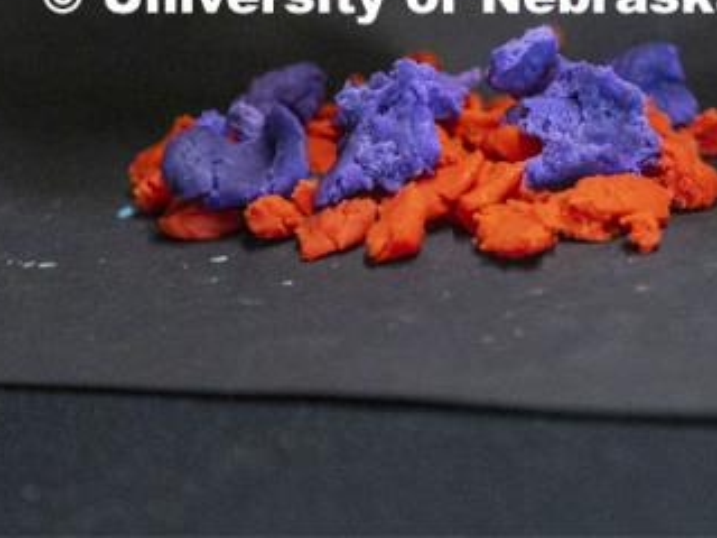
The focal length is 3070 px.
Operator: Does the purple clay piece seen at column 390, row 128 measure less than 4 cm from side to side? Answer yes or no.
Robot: yes
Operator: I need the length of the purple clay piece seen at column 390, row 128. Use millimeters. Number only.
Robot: 33
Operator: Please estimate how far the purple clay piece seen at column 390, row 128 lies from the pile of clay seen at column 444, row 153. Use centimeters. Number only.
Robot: 1.1
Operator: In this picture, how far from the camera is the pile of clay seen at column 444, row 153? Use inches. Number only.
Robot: 22.2
